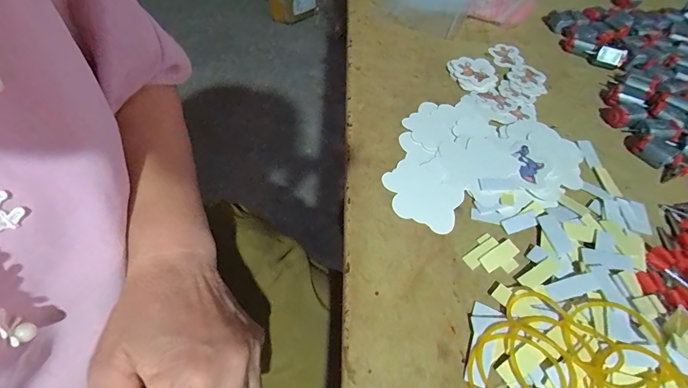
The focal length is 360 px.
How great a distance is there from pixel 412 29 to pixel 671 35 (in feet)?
1.04

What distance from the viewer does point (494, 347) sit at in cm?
19.5

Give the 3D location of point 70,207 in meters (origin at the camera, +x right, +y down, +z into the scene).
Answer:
(-0.155, 0.008, 0.202)

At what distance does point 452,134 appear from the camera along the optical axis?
0.30 m

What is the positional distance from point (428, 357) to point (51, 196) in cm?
22.3

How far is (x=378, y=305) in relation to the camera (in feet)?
0.69

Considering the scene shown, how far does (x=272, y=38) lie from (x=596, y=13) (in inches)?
56.40

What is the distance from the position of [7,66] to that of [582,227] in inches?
13.47

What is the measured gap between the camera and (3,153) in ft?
0.57

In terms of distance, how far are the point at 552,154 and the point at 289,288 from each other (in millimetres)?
244

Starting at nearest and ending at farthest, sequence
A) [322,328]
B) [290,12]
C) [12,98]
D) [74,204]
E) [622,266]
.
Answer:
[12,98], [74,204], [622,266], [322,328], [290,12]

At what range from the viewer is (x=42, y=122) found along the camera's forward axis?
18.6cm

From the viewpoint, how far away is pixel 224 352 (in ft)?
0.66

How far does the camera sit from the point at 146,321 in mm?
196

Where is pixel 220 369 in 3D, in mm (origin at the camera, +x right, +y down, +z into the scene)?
(-67, 96, 195)

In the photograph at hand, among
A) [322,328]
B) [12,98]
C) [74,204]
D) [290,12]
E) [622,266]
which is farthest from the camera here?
[290,12]

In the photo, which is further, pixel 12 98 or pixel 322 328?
pixel 322 328

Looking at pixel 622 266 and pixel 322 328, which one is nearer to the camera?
pixel 622 266

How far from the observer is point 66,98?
0.20 metres

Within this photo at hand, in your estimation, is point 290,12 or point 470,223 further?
point 290,12

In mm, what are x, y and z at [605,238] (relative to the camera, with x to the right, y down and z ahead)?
(177, 30, 241)

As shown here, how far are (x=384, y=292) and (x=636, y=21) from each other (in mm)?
487

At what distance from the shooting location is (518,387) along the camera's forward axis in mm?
187
